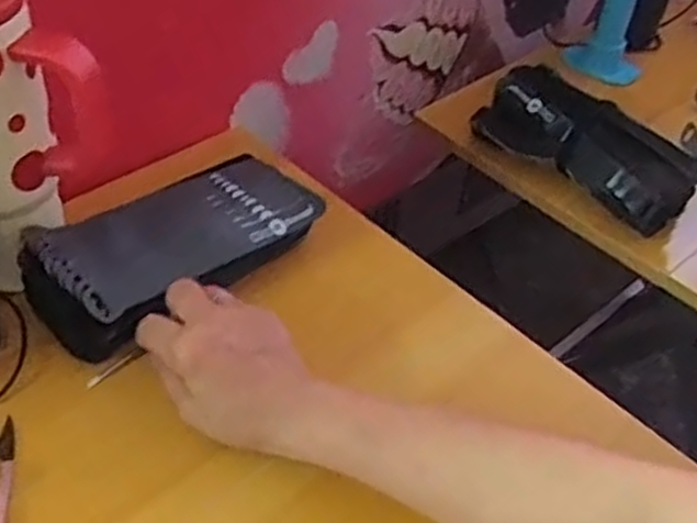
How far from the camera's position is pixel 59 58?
468 mm

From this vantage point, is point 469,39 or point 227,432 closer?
point 227,432

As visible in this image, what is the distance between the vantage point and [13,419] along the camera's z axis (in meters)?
0.511

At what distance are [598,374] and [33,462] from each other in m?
1.012

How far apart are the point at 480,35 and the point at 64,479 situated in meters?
0.674

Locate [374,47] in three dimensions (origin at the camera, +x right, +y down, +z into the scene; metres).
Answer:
(0.026, -0.214, 0.838)

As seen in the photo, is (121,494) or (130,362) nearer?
(121,494)

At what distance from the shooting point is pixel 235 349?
48.0cm

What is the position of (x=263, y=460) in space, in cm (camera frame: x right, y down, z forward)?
(-5.1, 12.1, 49.2)

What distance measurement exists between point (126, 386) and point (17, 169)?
6.20 inches

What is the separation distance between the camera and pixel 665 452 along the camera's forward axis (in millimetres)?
524

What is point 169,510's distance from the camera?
0.477 meters

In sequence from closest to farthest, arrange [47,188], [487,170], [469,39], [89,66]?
[89,66] < [47,188] < [487,170] < [469,39]

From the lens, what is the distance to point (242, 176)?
63.4 cm

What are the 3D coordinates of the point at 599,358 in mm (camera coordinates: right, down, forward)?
(388, 151, 1289)

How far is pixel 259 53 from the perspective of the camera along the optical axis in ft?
2.407

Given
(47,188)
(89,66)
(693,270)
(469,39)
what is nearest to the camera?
(89,66)

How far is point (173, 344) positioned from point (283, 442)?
0.089m

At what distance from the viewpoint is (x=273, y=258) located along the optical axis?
0.592 m

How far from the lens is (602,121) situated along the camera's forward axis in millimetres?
767

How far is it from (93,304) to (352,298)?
18.0 centimetres

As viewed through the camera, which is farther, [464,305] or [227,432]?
[464,305]

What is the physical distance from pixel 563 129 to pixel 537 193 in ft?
0.208
